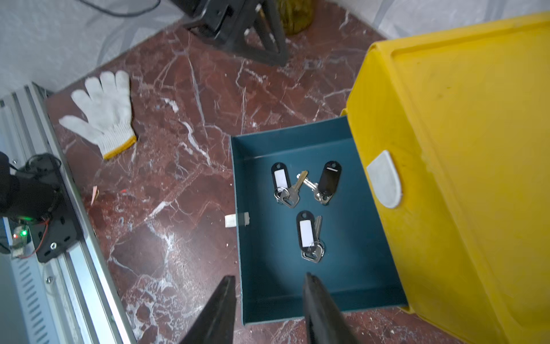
camera-to-spot at (436, 112) distance (centimeters): 12.7
point-to-point distance the spot at (416, 97)–the spot at (482, 306) (centimeters): 11.6
the spot at (459, 183) vs the spot at (179, 125) nearer: spot at (459, 183)
range to the spot at (482, 306) (centimeters): 9.8
camera depth of the spot at (416, 97) (centimeters): 13.1
camera range to the spot at (100, 271) (centimeters): 32.3
